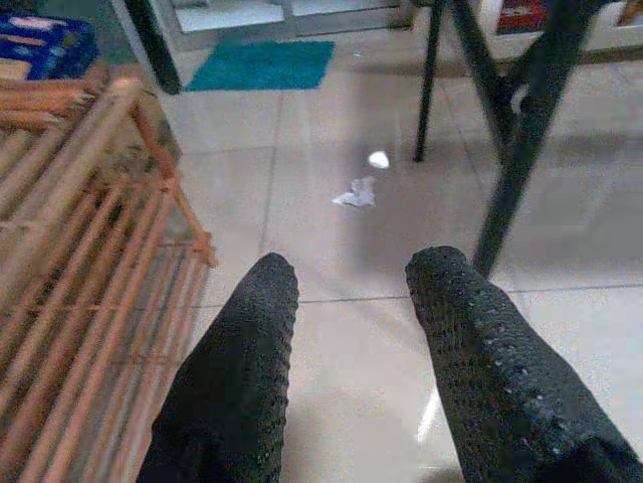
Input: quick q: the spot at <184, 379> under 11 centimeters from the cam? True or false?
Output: True.
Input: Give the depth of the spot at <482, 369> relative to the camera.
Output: 6.3 centimeters.
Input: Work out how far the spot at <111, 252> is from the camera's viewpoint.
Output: 63.6 centimeters.
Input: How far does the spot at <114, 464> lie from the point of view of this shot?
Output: 61.3 centimeters.
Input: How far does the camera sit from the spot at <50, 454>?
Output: 48.4 centimeters.
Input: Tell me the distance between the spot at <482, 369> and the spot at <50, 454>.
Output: 59.9 centimeters.
